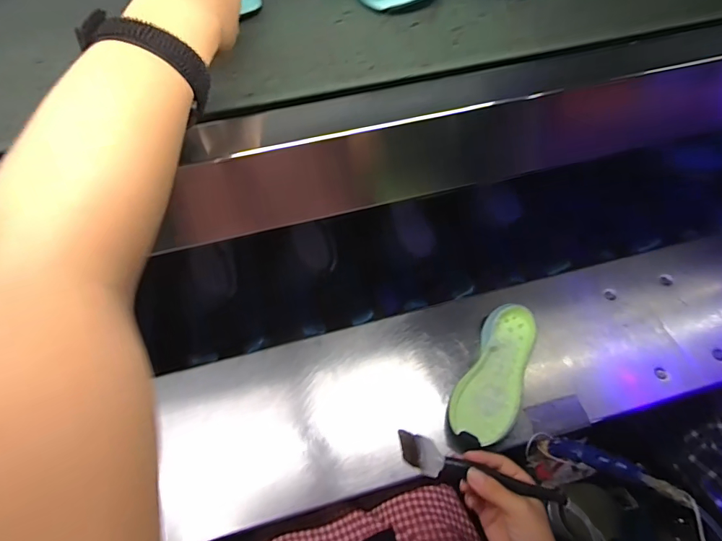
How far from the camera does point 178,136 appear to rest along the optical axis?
235mm

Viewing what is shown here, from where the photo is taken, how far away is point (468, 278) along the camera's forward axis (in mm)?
788

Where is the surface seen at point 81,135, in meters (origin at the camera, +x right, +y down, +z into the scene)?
(-0.129, -0.062, 0.192)

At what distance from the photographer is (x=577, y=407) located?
626 mm

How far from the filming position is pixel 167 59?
23.0cm

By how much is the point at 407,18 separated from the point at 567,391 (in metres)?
0.555

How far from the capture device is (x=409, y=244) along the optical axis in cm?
80.5

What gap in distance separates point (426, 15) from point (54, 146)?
1.149 ft

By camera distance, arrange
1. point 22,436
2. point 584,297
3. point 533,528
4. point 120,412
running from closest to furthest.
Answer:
point 22,436
point 120,412
point 533,528
point 584,297

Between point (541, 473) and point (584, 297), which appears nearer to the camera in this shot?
point (541, 473)

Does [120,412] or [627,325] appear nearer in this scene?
[120,412]

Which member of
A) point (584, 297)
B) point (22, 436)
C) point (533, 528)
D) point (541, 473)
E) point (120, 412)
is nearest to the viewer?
point (22, 436)

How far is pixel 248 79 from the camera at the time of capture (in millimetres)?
358

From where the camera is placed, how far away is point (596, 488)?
0.608 metres

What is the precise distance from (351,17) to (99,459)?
0.408 m

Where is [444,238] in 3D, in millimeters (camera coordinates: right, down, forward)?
(158, -61, 792)

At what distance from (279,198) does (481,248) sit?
0.398 metres

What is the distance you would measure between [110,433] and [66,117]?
0.144 metres

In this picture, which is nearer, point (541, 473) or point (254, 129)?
point (254, 129)

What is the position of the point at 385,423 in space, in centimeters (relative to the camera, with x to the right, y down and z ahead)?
(3.6, 22.9, 62.6)

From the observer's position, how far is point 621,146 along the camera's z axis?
0.841 m

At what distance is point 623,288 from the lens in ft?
2.364

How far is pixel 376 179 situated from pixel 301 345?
0.328 metres
